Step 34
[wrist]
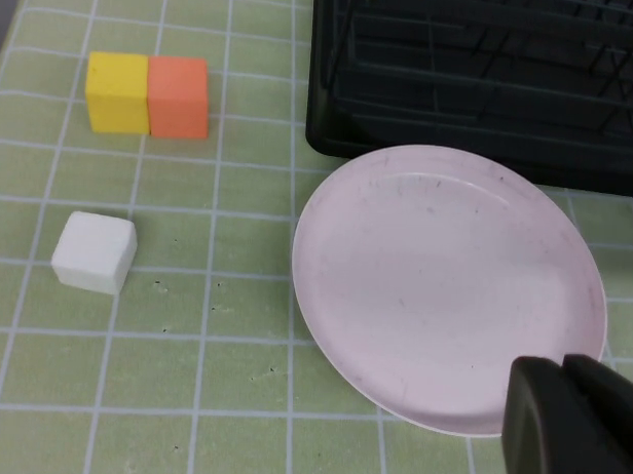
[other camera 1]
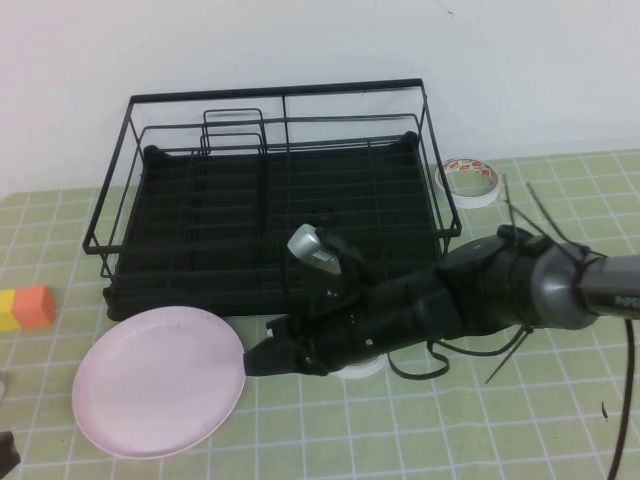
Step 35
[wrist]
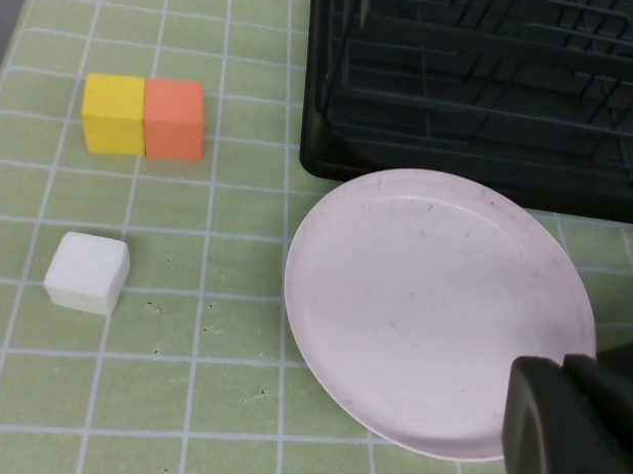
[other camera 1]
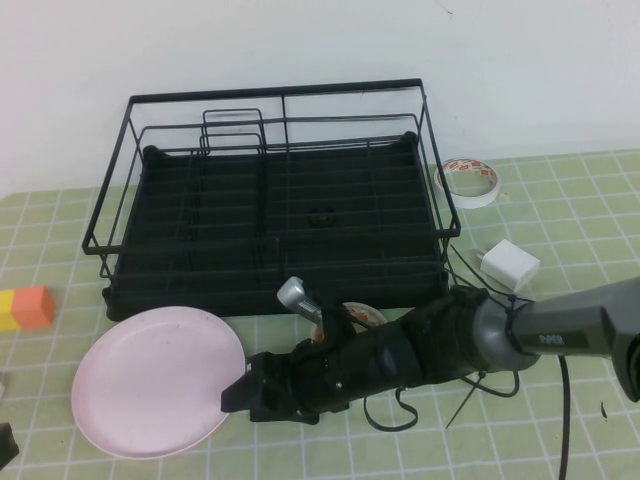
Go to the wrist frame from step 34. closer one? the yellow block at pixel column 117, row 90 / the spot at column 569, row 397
The spot at column 569, row 397.
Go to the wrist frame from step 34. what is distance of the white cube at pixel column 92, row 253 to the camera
Approx. 33.3 cm.
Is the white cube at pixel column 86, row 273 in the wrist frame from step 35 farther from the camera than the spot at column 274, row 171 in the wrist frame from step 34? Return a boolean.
False
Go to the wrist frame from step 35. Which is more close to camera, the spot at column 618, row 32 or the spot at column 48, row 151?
The spot at column 48, row 151.
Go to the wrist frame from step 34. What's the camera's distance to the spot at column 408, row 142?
Approx. 42.0 cm.
